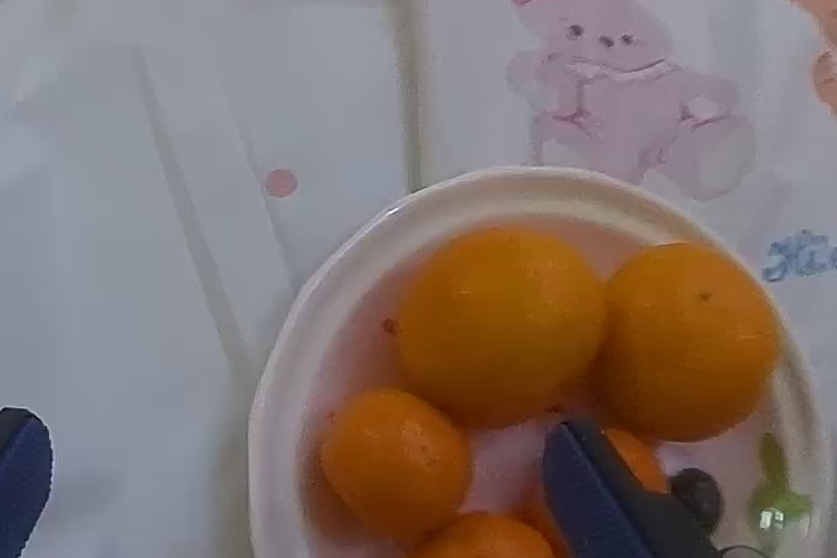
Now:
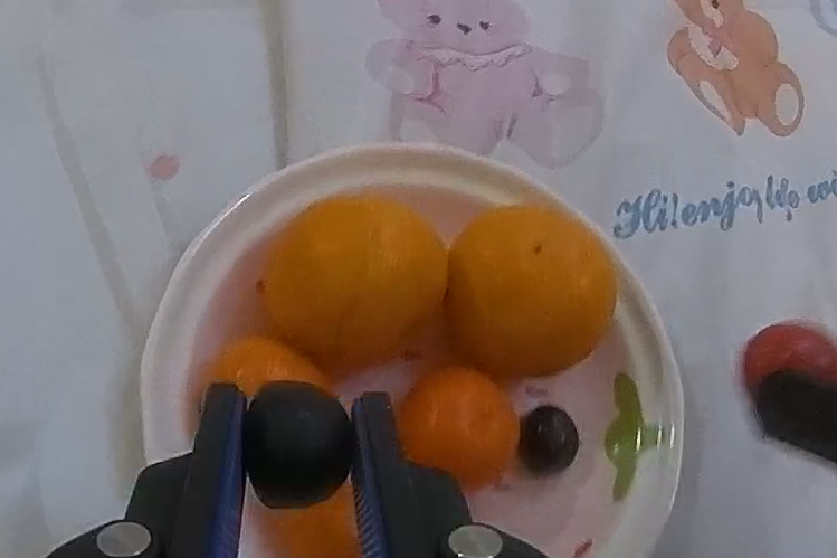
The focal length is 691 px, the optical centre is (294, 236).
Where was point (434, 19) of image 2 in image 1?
[575, 30]
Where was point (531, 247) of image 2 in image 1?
[697, 294]
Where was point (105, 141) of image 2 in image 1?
[213, 150]
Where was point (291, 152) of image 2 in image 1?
[425, 172]
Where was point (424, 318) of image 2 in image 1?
[577, 372]
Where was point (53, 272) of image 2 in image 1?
[148, 298]
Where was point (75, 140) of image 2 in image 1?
[178, 147]
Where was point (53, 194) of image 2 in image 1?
[151, 208]
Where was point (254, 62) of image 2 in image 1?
[382, 68]
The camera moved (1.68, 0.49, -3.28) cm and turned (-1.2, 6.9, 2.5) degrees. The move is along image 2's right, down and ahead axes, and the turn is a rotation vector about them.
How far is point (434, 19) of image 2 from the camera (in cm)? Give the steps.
Match in image 1: (575, 30)
Lens distortion: too large to triangulate
Depth ≈ 31.5 cm
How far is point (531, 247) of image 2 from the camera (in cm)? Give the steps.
Match in image 1: (697, 294)
Lens distortion: too large to triangulate
Depth ≈ 22.5 cm
